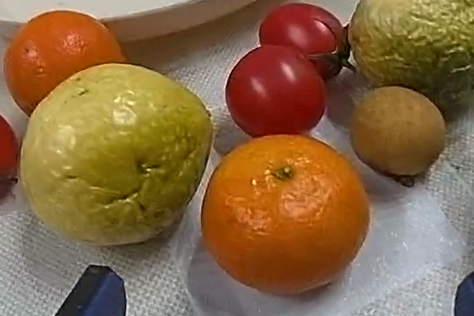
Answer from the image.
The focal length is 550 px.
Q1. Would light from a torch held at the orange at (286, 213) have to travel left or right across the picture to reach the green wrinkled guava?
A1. Right

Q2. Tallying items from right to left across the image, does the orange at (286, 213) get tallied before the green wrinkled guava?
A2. No

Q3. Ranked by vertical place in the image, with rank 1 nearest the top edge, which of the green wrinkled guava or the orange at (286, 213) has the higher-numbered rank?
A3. The orange

